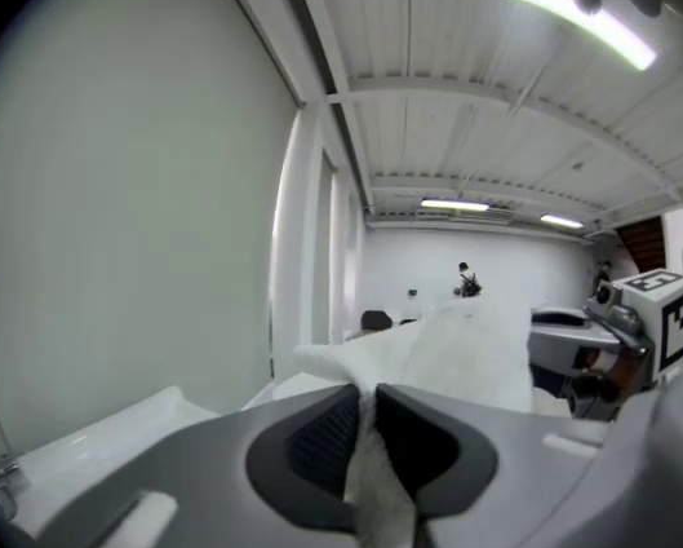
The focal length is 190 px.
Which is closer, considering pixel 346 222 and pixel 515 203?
pixel 346 222

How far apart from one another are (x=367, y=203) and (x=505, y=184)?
244.3cm

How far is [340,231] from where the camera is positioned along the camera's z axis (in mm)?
2170

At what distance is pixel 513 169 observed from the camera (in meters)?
2.000

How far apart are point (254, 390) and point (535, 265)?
5.611 meters

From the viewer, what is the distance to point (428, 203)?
2.942 metres

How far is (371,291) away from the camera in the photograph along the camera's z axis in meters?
4.231

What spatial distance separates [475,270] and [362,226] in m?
2.668

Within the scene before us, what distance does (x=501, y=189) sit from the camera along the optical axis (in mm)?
2378

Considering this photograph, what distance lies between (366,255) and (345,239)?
6.998 ft

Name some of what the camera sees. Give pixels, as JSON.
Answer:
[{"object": "towel", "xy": [375, 494]}]

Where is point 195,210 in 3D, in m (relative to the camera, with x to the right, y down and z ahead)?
(-0.545, -0.245, 0.631)

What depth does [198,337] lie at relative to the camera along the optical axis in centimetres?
64.2

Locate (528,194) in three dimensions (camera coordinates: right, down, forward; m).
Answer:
(2.999, -1.381, 2.253)

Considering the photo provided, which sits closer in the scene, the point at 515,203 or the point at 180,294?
the point at 180,294

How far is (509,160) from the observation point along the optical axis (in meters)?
1.859

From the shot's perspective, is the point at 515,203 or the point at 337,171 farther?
the point at 515,203

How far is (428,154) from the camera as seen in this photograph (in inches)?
86.30
